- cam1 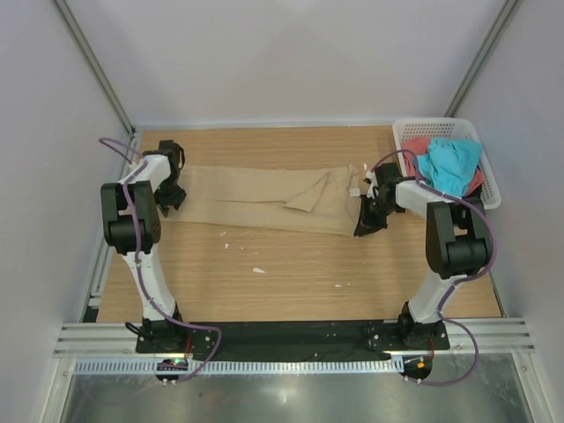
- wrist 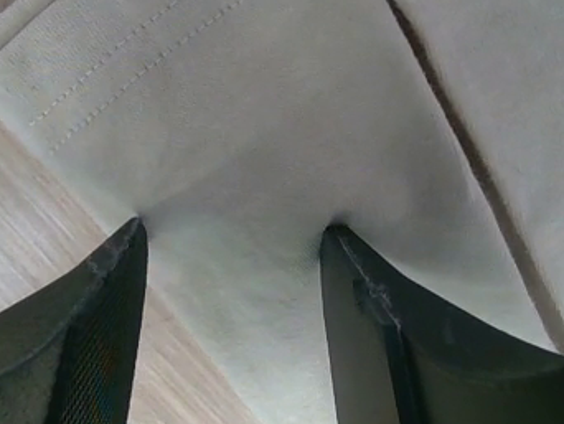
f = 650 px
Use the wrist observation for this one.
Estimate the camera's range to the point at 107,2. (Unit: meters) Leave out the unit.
0.131

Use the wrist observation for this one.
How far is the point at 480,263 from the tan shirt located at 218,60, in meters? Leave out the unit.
0.076

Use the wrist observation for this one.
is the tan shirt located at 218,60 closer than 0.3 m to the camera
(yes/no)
Yes

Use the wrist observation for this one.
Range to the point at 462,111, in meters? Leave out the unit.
0.136

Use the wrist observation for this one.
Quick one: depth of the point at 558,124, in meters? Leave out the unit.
0.136

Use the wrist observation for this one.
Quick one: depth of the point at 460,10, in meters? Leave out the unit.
0.125

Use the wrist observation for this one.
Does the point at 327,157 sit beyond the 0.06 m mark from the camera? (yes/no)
Yes

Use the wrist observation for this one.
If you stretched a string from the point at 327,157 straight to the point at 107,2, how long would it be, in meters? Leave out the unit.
0.058

